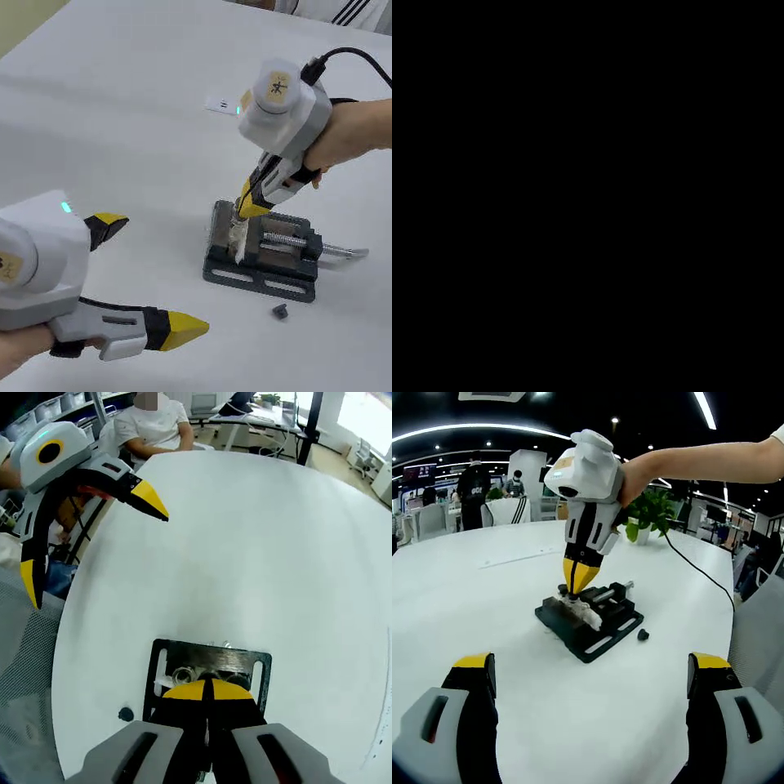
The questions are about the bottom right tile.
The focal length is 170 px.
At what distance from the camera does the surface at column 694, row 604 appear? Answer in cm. Approximately 37.4 centimeters.
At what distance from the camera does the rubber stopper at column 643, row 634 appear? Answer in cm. Approximately 25.5 centimeters.
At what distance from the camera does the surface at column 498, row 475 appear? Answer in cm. Approximately 387.6 centimeters.
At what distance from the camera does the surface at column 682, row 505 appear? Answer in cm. Approximately 171.3 centimeters.
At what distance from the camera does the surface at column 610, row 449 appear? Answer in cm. Approximately 12.8 centimeters.
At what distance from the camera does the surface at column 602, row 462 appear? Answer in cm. Approximately 13.8 centimeters.
